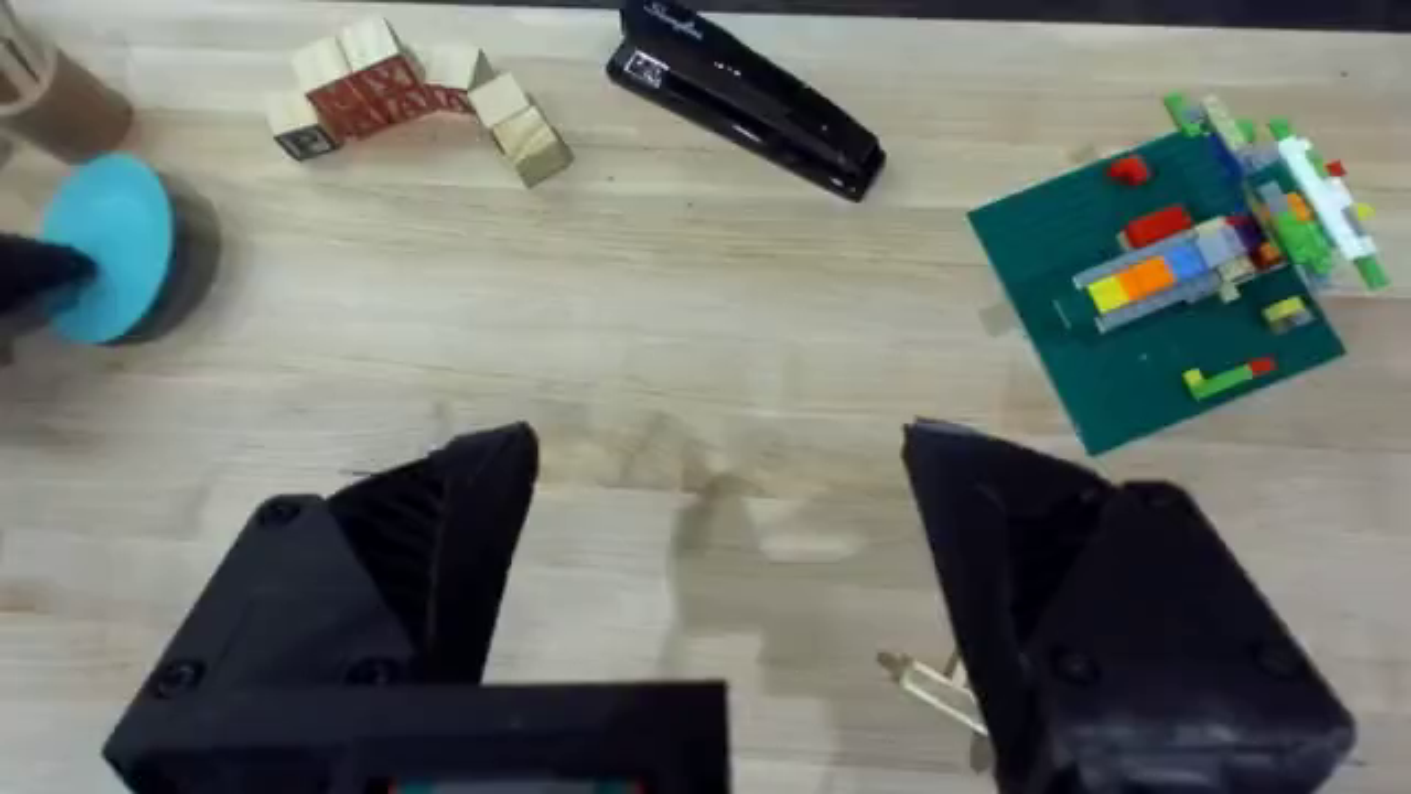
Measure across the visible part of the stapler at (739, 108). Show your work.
True size ≈ 5.6 cm
Edges: (725, 137), (765, 58)
Apparent size = sqrt((765 - 725)^2 + (137 - 58)^2) = 89 px
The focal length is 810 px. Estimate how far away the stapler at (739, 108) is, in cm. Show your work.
Depth = focal length * true size / apparent size = 810 * 5.6 / 89 = 51.0 cm
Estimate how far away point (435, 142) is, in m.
0.515
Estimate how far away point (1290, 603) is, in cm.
42.9
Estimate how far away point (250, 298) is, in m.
0.495
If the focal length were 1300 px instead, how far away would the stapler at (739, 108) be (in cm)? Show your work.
Depth = focal length * true size / apparent size = 1300 * 5.6 / 89 = 81.8 cm
